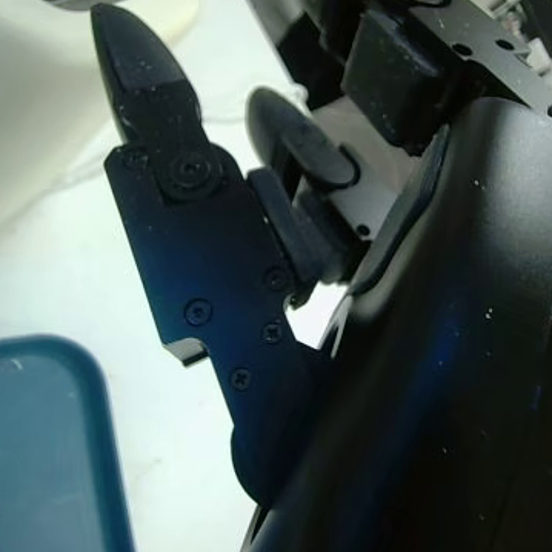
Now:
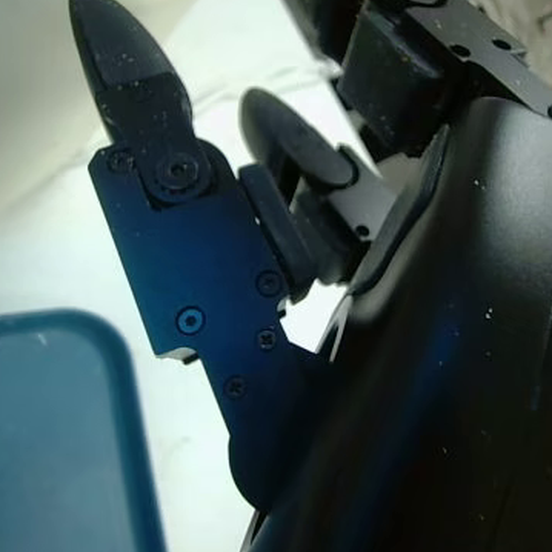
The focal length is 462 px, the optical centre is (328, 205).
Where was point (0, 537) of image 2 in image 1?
out of view
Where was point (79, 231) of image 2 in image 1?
[55, 257]
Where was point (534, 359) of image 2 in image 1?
on the gripper
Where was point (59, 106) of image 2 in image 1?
[40, 147]
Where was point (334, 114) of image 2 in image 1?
hidden
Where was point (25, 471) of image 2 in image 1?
[0, 495]
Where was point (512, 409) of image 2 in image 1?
on the gripper
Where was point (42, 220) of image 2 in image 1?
[19, 247]
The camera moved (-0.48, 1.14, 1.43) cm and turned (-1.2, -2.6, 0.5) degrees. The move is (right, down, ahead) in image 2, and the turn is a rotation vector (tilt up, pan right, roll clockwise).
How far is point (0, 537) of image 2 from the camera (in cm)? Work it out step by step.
Match in image 1: out of view, so can't triangulate
Estimated depth ≈ 17.8 cm
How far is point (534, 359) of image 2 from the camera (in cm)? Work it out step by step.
Match in image 1: it moves with the camera, so can't triangulate
Estimated depth ≈ 5.5 cm
